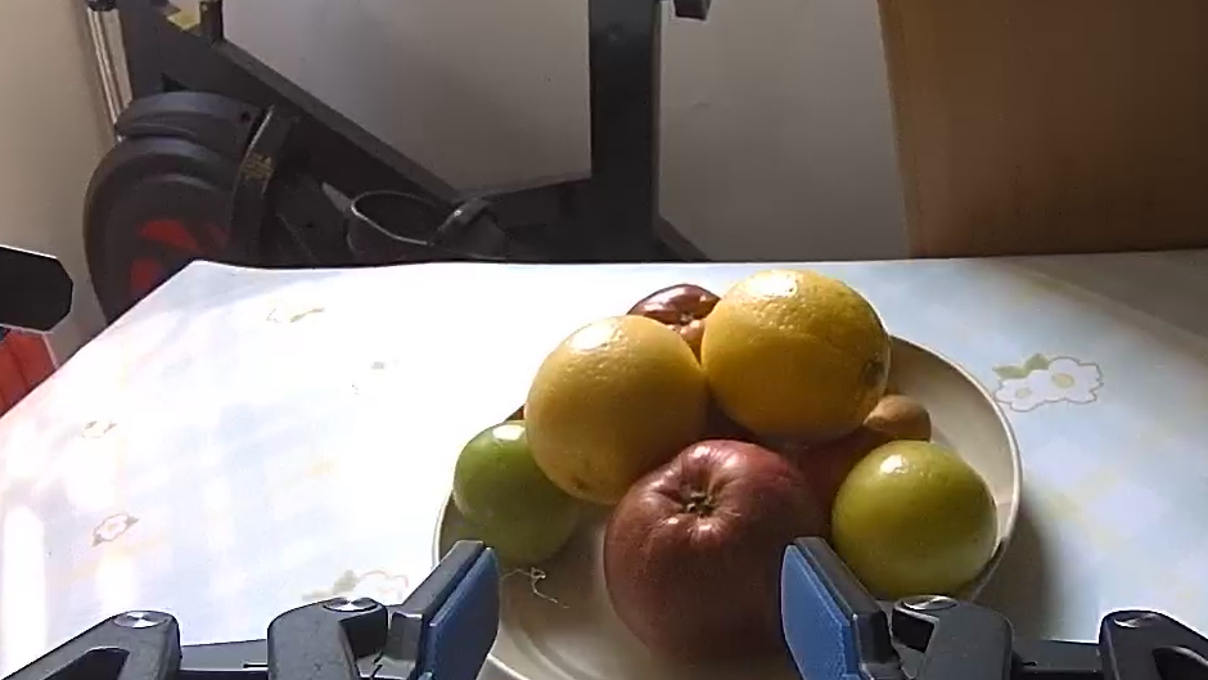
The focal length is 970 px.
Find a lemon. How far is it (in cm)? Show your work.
Location: (793, 348)
Edge pixels: (700, 351), (888, 359)
Apparent span = √((888 - 700)² + (359 - 351)²) = 188 px
Physical span ≈ 5.7 cm
Distance from the camera = focal length × physical span / apparent span = 970 × 5.7 / 188 = 29.4 cm
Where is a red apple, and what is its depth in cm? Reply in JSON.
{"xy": [693, 546], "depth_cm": 24.9}
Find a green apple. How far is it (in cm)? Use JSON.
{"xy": [914, 517], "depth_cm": 24.3}
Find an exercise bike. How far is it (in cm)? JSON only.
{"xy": [221, 163], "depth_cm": 99.2}
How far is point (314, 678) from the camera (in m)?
0.081
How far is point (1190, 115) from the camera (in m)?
0.410
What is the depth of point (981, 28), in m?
0.426
